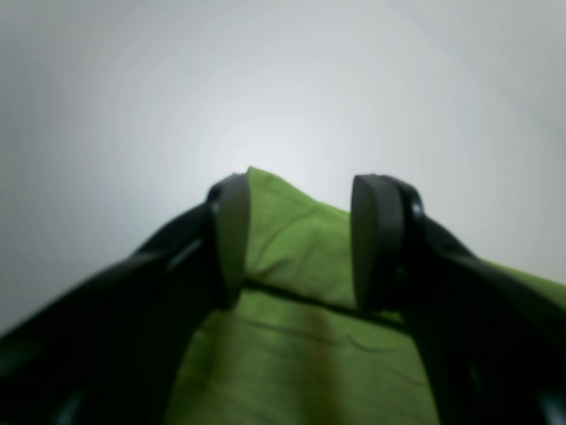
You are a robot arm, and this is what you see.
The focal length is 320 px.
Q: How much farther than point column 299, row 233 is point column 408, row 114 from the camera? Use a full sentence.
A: The front-to-back separation from point column 299, row 233 back to point column 408, row 114 is 4.7 centimeters.
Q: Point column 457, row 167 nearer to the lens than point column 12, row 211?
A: No.
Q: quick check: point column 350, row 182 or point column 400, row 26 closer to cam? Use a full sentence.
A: Between point column 350, row 182 and point column 400, row 26, the one closer to the camera is point column 350, row 182.
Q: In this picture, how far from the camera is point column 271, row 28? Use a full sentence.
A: The camera's distance to point column 271, row 28 comes out to 25.1 centimeters.
